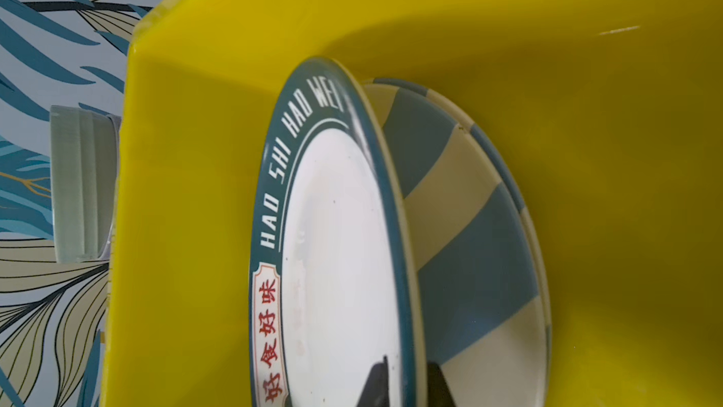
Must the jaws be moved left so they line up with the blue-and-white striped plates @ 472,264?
No.
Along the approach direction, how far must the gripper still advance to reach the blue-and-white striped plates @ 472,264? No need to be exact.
Roughly 0.04 m.
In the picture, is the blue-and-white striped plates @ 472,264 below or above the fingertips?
Above.
